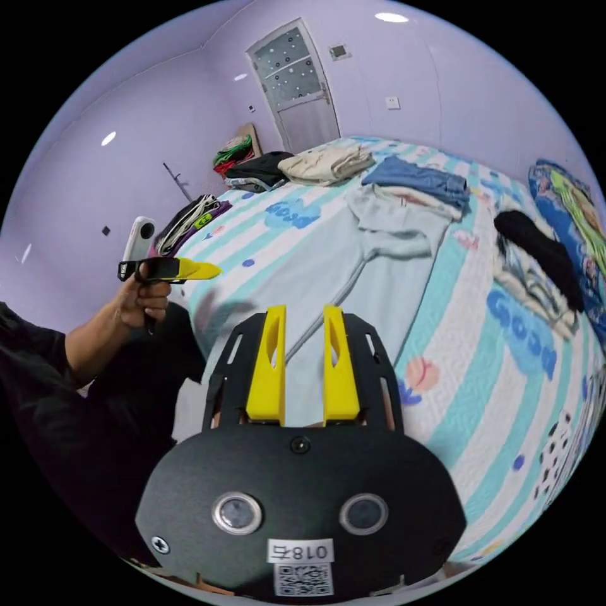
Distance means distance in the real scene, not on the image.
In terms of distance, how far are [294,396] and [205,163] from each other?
2.88m

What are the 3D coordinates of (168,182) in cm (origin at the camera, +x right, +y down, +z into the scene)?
(-174.8, -163.0, 153.0)

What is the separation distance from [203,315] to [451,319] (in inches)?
20.32

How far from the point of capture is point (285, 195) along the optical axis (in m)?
0.62

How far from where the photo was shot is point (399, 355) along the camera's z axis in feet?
0.80

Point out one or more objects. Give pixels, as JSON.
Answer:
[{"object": "white panelled door", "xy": [293, 83]}, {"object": "quilted cover", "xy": [479, 404]}, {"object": "black garment", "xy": [543, 249]}]

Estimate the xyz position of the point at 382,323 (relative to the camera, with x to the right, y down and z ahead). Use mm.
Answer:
(127, 22, 273)

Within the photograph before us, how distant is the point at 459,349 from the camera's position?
0.21 meters

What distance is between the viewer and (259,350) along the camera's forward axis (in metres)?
0.08

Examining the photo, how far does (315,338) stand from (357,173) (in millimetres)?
710

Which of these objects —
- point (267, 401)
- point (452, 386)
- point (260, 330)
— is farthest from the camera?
point (452, 386)

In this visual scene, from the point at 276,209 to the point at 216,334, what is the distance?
18.65 inches

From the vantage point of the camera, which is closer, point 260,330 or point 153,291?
point 260,330

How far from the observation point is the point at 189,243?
1.928 ft

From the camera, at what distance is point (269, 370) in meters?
0.07

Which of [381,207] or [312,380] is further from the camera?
[381,207]

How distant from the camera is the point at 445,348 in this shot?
0.739 feet

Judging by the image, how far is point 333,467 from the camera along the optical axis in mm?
39
